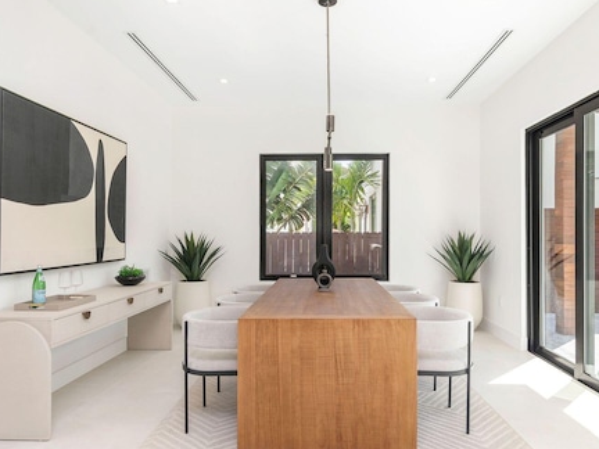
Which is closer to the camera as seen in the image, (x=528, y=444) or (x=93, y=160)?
(x=528, y=444)

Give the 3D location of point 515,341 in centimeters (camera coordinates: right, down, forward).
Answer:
(219, 119, 462)

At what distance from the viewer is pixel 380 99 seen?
5.59m

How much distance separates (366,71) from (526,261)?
245cm

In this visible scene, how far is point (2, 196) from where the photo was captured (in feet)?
9.74

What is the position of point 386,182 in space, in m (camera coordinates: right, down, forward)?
(1.08, -0.52, 5.81)

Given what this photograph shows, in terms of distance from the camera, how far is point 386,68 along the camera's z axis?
457 centimetres

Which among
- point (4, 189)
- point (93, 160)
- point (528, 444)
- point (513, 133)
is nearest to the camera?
point (528, 444)

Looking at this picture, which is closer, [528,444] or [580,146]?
[528,444]

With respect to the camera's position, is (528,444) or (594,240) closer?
(528,444)

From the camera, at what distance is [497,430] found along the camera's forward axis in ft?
8.65

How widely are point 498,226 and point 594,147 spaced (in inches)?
71.4

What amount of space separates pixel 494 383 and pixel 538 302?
129cm

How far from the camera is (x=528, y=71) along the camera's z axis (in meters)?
4.35

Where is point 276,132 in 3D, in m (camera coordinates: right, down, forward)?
(-0.27, -1.13, 5.93)

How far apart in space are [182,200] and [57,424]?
3393 millimetres

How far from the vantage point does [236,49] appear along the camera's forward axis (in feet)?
13.8

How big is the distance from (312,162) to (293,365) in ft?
12.6

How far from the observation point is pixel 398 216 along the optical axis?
18.9 ft

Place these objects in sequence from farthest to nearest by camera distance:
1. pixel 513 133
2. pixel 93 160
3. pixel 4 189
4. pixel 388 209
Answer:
pixel 388 209 > pixel 513 133 > pixel 93 160 > pixel 4 189

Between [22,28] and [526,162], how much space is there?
4268 mm

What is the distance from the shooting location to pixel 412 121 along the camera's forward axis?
19.0 feet

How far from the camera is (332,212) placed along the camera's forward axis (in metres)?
5.87
